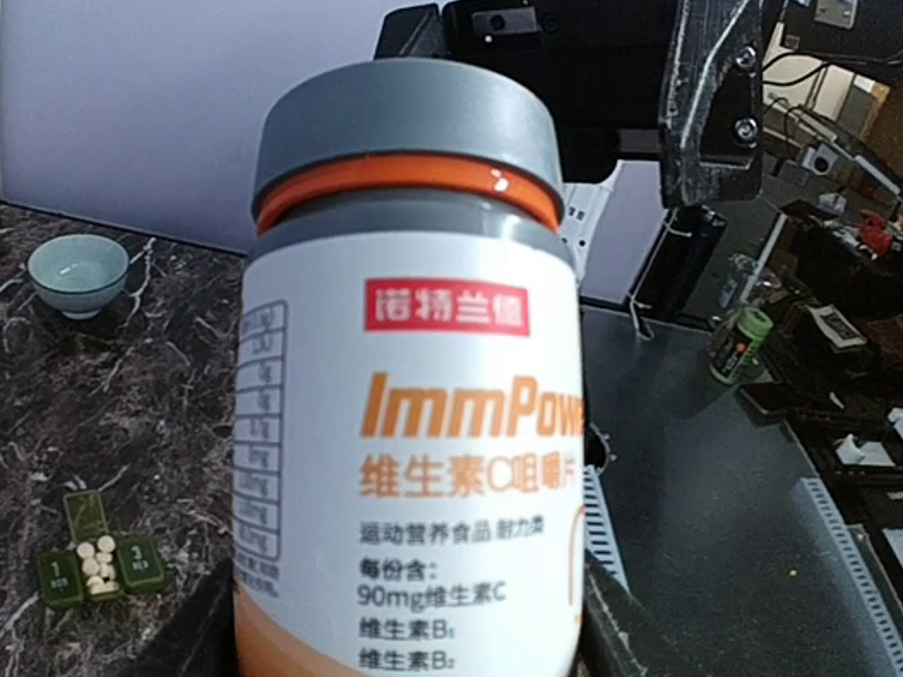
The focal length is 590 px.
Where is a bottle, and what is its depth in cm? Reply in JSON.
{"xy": [410, 432], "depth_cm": 6.3}
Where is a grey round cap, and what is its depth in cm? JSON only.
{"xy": [382, 107], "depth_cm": 7.5}
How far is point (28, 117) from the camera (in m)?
0.72
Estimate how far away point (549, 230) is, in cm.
7.8
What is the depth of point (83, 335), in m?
0.54
